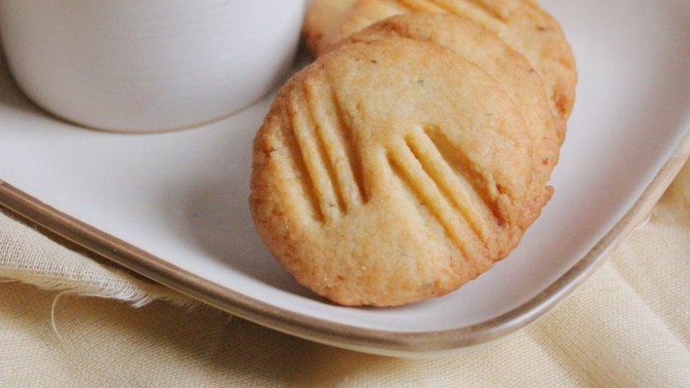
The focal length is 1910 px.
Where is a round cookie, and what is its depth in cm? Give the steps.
Pixel: (390, 173)
Endpoints: (253, 210), (526, 135)
Span in pixels = √((526 - 253)² + (210 - 135)²) = 283 px
Real span ≈ 6.0 cm
Distance = focal length · real span / span in pixels = 1910 · 6.0 / 283 = 40.5 cm
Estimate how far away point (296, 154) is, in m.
0.412
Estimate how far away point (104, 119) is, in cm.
45.4
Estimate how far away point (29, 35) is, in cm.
44.9
